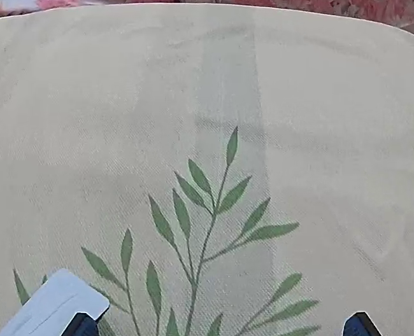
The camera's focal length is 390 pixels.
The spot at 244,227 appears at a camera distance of 14.5cm.
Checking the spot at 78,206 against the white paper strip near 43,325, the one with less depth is the white paper strip near 43,325.
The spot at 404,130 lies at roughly 18.7cm from the camera.
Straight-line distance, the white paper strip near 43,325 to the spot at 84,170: 7.0cm.
